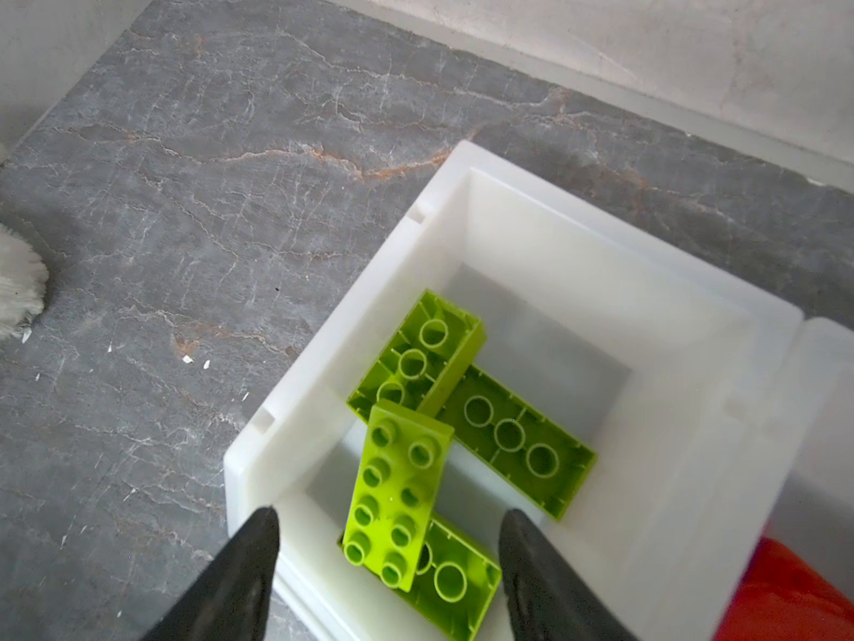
claw tip to the lime green lego @ 407,440 distance: 4 cm
claw tip to the lime green brick @ 507,433 distance: 9 cm
